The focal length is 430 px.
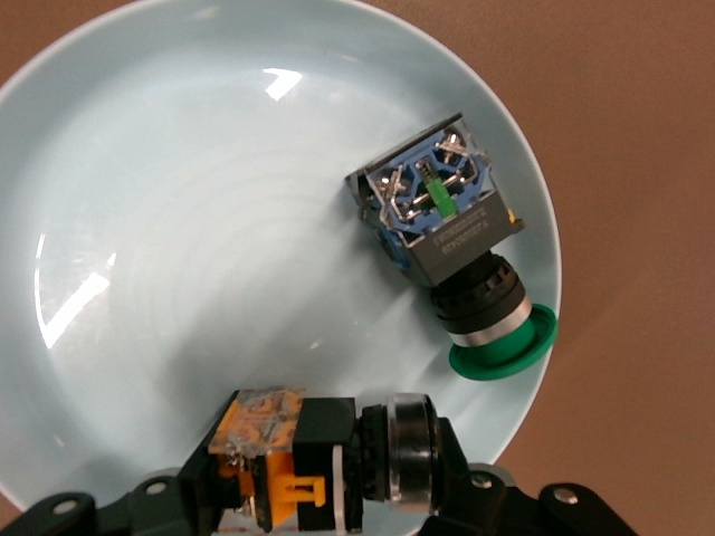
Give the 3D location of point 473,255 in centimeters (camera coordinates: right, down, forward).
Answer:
(3.3, -0.5, 12.8)

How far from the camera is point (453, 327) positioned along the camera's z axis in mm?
140

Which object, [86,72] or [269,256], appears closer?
[86,72]

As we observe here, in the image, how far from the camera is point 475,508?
0.324 ft

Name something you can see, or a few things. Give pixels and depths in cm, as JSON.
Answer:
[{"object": "green-capped switch", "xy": [453, 251], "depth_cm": 12.6}, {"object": "orange switch", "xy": [293, 458], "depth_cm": 11.5}]

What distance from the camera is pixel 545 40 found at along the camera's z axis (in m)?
0.154

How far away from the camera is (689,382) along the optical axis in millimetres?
203

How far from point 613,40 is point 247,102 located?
0.137m

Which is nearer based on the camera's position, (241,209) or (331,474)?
(331,474)

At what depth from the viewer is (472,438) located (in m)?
0.163

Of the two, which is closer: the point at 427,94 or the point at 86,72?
the point at 86,72

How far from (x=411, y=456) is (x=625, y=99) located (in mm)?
155

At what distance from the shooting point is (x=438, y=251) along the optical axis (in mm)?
125

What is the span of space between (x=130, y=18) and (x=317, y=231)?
0.076 meters

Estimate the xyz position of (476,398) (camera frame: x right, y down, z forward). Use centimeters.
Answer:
(4.4, 4.8, 16.5)

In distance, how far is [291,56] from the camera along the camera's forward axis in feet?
0.429

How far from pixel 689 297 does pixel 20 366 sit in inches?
10.14

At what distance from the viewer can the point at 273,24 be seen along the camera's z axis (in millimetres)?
121
